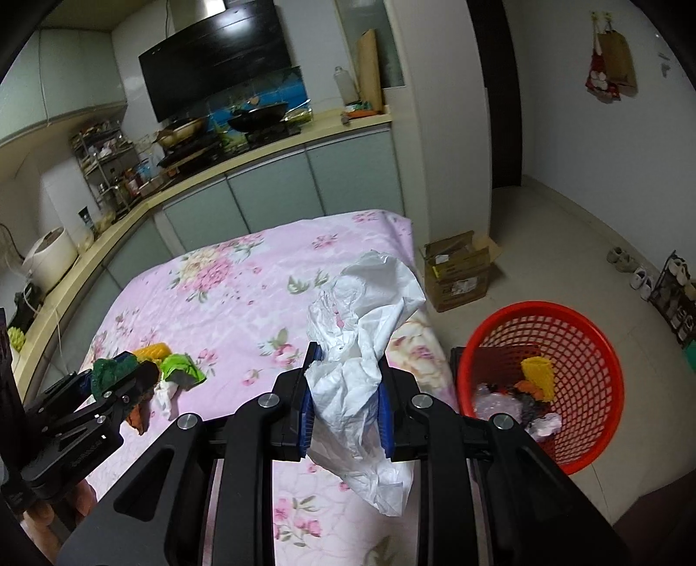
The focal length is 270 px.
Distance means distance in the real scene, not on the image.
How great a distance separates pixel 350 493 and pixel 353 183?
1155 mm

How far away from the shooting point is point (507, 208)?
1.617 metres

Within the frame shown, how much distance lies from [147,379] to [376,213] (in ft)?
1.414

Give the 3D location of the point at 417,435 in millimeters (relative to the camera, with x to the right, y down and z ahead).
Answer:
(20, 42, 65)

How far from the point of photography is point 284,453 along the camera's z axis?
63 mm

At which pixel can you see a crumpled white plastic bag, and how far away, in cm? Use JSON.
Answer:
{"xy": [365, 330], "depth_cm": 10.3}

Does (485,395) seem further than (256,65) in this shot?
No

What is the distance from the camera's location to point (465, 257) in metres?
0.973

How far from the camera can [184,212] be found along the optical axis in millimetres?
1045

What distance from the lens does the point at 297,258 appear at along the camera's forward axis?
410mm

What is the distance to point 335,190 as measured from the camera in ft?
3.749

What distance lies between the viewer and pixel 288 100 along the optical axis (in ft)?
4.157

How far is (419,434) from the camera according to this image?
0.214ft

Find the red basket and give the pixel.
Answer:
(587, 348)

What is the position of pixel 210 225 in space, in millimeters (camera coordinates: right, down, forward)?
(-627, -283, 1116)

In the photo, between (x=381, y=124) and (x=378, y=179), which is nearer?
(x=381, y=124)

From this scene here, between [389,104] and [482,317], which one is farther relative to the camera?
[482,317]

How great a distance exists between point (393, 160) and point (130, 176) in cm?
146.7

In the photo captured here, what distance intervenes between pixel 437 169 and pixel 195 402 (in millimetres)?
985
